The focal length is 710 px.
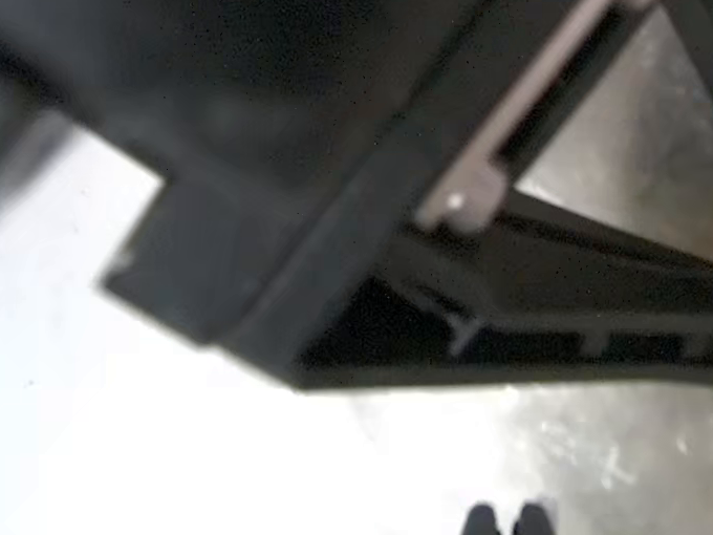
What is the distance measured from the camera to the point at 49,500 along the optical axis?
0.589ft

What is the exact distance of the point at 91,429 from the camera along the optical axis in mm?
174

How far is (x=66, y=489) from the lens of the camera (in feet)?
0.581

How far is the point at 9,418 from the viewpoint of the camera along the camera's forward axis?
0.613 feet

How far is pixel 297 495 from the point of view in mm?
146

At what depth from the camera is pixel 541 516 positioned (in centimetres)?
9.4

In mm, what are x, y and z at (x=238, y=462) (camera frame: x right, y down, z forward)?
(-21, 34, 154)

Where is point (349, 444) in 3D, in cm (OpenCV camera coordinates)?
(0.0, 2.9, 14.1)

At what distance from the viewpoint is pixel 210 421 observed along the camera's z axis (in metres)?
0.157

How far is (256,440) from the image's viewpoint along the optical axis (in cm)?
15.2

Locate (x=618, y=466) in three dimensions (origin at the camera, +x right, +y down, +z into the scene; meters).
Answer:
(0.043, 0.030, 0.115)

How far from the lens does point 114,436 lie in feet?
0.559
